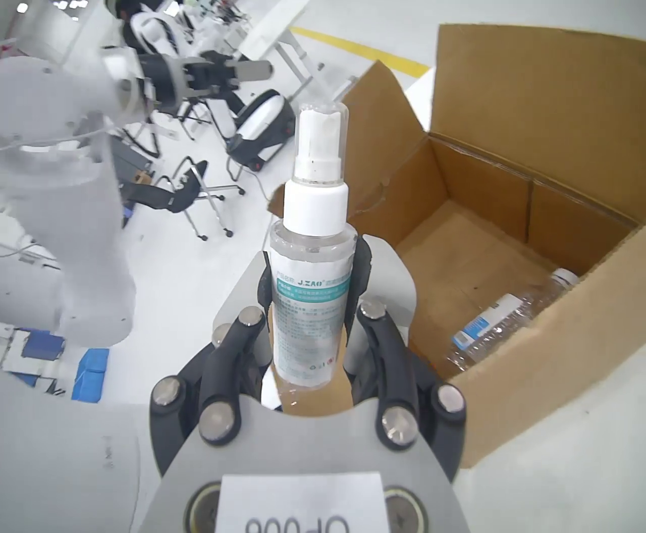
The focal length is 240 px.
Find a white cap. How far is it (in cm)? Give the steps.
Pixel: (317, 191)
Opposite edges: (314, 235), (320, 104)
Size in pixels = √((320 - 314)² + (235 - 104)²) = 131 px
Real size ≈ 4.5 cm
Depth = focal length × real size / size in pixels = 240 × 4.5 / 131 = 8.2 cm
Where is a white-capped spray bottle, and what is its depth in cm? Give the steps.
Pixel: (313, 241)
Opposite edges: (270, 244), (355, 246)
Size in pixels = √((355 - 270)² + (246 - 244)²) = 85 px
Real size ≈ 3.5 cm
Depth = focal length × real size / size in pixels = 240 × 3.5 / 85 = 9.9 cm
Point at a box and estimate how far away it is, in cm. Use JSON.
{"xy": [526, 178], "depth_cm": 23.0}
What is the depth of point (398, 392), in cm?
6.2
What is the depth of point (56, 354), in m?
3.422
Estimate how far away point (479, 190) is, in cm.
32.1
